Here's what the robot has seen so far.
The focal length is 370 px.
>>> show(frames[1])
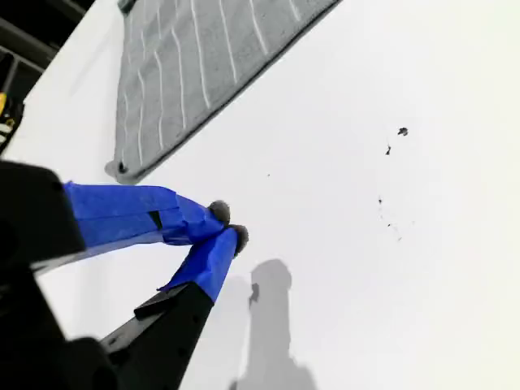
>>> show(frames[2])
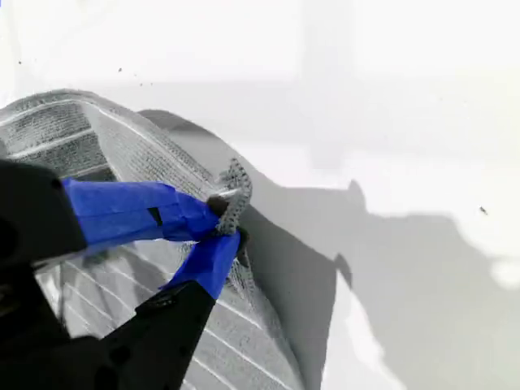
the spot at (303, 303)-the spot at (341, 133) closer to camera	the spot at (341, 133)
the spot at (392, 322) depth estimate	0.167 m
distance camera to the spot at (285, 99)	0.181 m
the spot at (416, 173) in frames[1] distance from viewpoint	0.133 m
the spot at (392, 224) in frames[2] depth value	0.159 m
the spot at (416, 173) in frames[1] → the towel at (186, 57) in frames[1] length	0.215 m
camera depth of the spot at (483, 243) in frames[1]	0.111 m
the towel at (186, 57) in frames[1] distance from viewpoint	0.286 m
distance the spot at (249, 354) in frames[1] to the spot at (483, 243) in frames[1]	0.099 m
